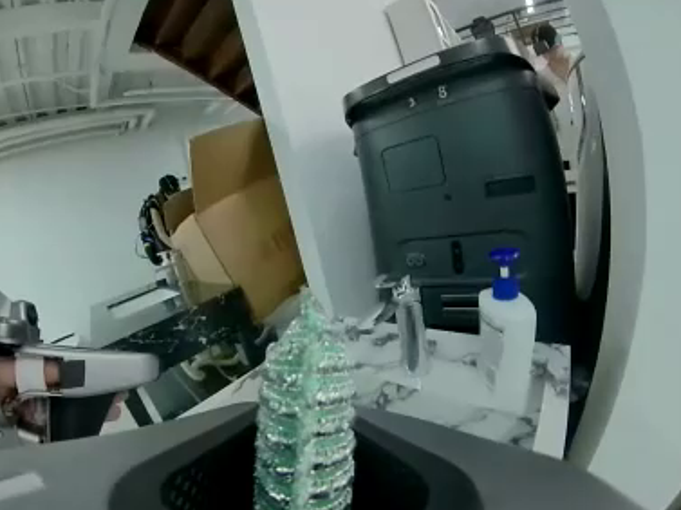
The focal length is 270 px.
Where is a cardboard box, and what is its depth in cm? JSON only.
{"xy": [237, 239], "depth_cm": 95.4}
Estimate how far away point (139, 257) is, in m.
2.820
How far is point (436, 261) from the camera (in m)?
0.681
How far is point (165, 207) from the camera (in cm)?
112.6
